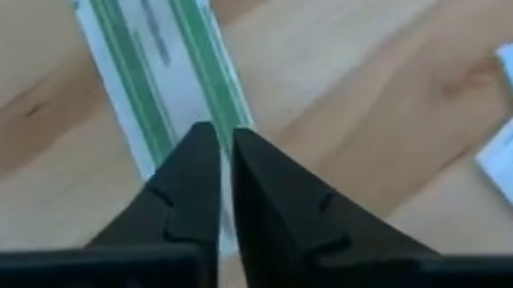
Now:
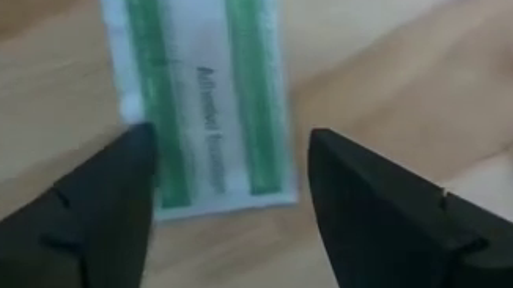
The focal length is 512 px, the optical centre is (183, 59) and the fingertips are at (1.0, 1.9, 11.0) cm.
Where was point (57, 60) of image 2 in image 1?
[90, 158]
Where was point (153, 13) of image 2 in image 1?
[154, 112]
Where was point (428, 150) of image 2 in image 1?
[394, 169]
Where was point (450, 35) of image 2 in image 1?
[383, 76]
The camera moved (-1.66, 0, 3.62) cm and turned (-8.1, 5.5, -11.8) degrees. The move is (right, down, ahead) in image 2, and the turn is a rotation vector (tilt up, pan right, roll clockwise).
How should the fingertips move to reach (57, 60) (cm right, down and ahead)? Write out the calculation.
Match in image 1: (90, 158)
Lens distortion: small
With the camera's turn undone = (90, 158) rotated by (8.1, -5.5, 11.8) degrees = (29, 60)
Parallax in x = 29 - 57 = -28 px
Pixels from centre = 29 - 183 = -154 px
Depth = (focal length * move right - pixels from centre * move ahead) / parallax = (512 * (-1.66) - (-154) * 3.62) / (-28) = (-849.92 - (-557.48)) / (-28) = -292.44 / (-28) = 10.4 cm
Right of the camera = (x - centre x) * depth / focal length = (57 - 183) * 10.4 / 512 = -2.6 cm
Down from the camera = (y - centre y) * depth / focal length = (60 - 59) * 10.4 / 512 = 0.0 cm
Offset = (right, down, depth) - fingertips = (-2.6, 0.0, 10.4) - (1.0, 1.9, 11.0) = (-3.6, -1.9, -0.6) cm
If I closed now, would that point be between the fingertips? no
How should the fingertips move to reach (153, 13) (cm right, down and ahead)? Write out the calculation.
Match in image 1: (154, 112)
Lens distortion: small
With the camera's turn undone = (154, 112) rotated by (8.1, -5.5, 11.8) degrees = (102, 28)
Parallax in x = 102 - 153 = -51 px
Pixels from centre = 102 - 183 = -81 px
Depth = (focal length * move right - pixels from centre * move ahead) / parallax = (512 * (-1.66) - (-81) * 3.62) / (-51) = (-849.92 - (-293.22)) / (-51) = -556.7 / (-51) = 10.9 cm
Right of the camera = (x - centre x) * depth / focal length = (153 - 183) * 10.9 / 512 = -0.6 cm
Down from the camera = (y - centre y) * depth / focal length = (13 - 59) * 10.9 / 512 = -1.0 cm
Offset = (right, down, depth) - fingertips = (-0.6, -1.0, 10.9) - (1.0, 1.9, 11.0) = (-1.6, -2.9, -0.1) cm
If I closed now, would that point be between the fingertips? no
